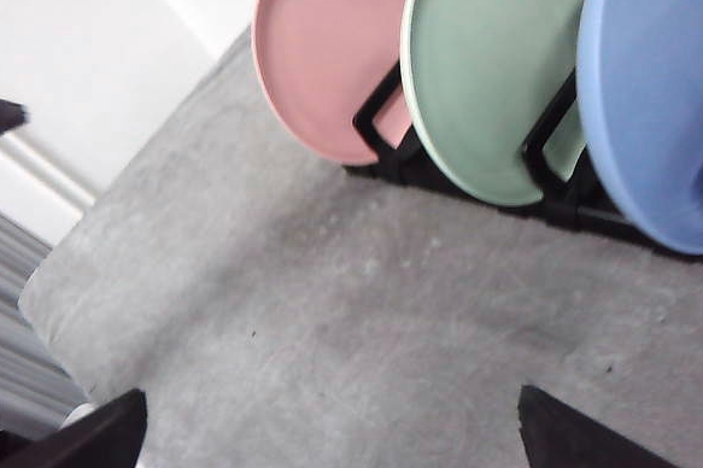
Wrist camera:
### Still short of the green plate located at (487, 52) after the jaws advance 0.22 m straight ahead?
Yes

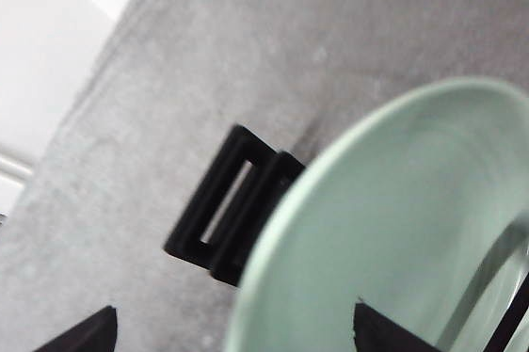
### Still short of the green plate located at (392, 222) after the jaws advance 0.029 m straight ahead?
Yes

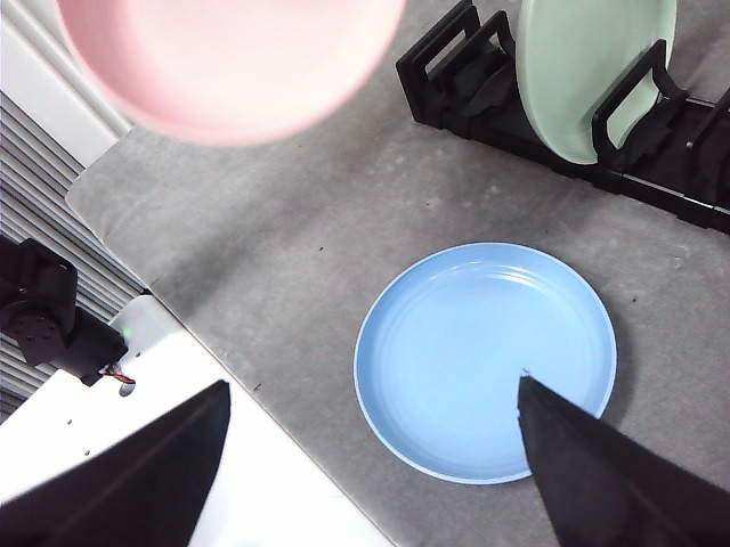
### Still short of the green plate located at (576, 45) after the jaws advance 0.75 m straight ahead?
No

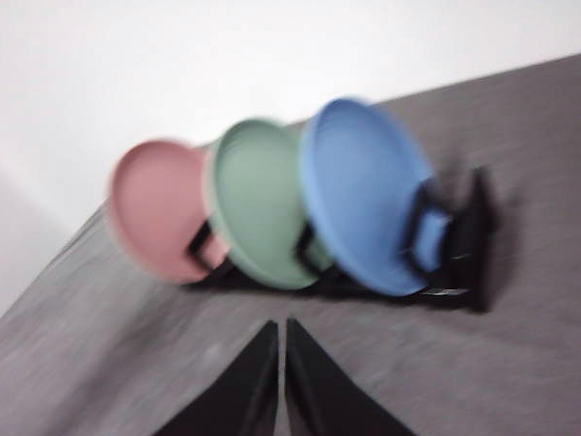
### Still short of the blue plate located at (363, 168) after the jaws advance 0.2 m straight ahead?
Yes

